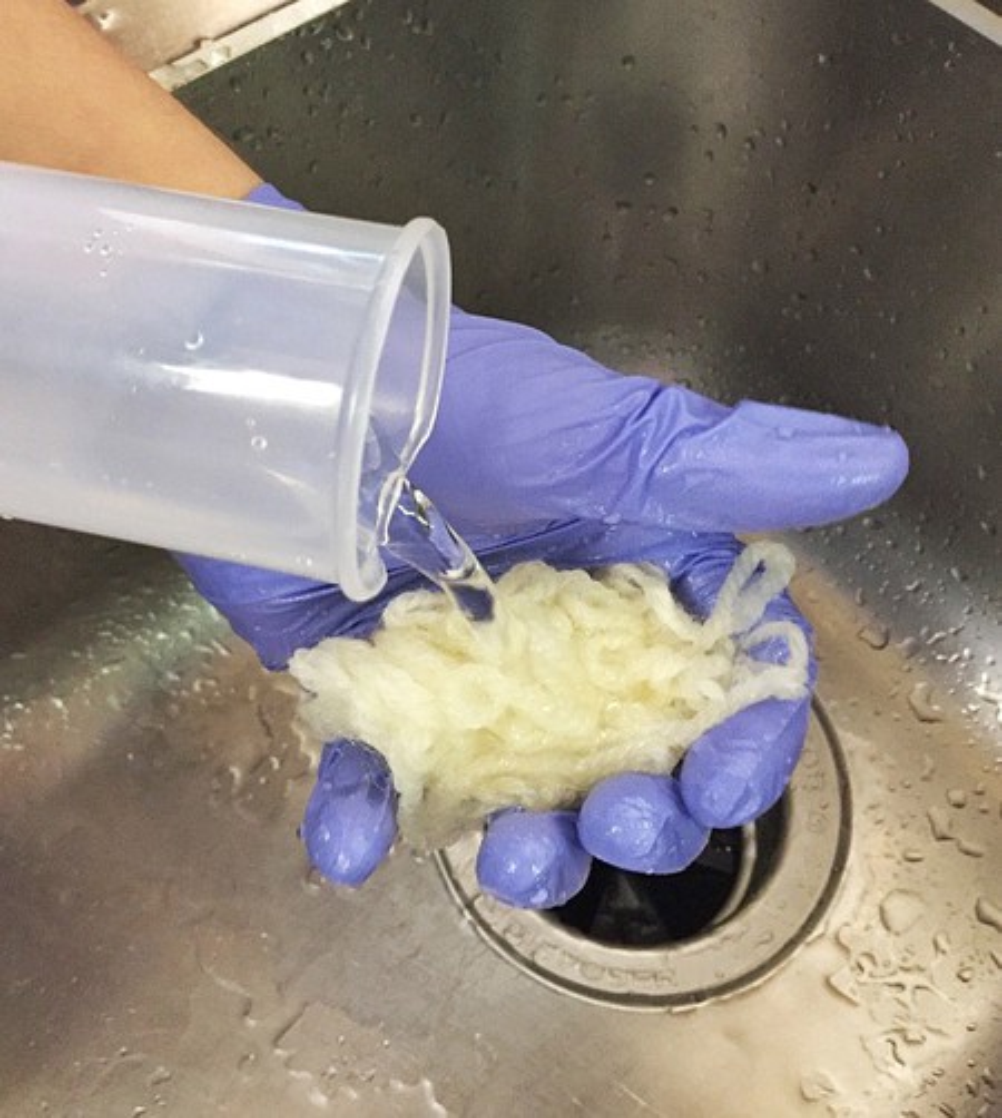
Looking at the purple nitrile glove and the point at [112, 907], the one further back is the point at [112, 907].
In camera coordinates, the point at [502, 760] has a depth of 48.6 cm.
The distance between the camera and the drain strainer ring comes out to 53.4 cm.
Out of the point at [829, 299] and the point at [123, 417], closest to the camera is the point at [123, 417].
